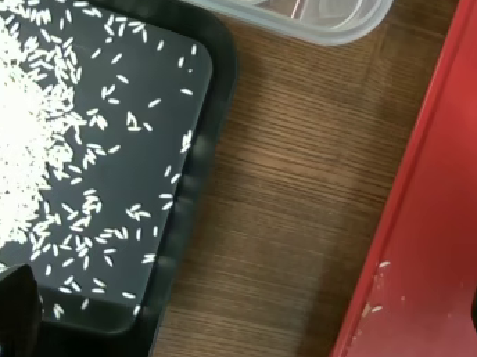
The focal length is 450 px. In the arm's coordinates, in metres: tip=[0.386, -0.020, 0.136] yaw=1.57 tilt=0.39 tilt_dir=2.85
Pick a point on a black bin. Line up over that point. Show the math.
Black bin: pixel (203, 129)
Where the gripper would land: (226, 170)
Offset right in the picture ≈ -0.012 m
Offset up in the picture ≈ 0.022 m
Picture right, in the arm's axes = (cos(yaw), sin(yaw)) = (cos(1.57), sin(1.57)) = (0.001, 1.000)
Picture up, in the arm's axes = (-sin(yaw), cos(yaw)) = (-1.000, 0.001)
Move = offset right · picture right + offset up · picture up = -0.012 · (0.001, 1.000) + 0.022 · (-1.000, 0.001) = (-0.022, -0.012) m
Goal = tip + move = (0.386, -0.020) + (-0.022, -0.012) = (0.364, -0.032) m
Length of the move = √((-0.022)² + (-0.012)²) = 0.025 m
Lined up to begin with (within 0.02 m)? 0.025 ≥ 0.02, so no
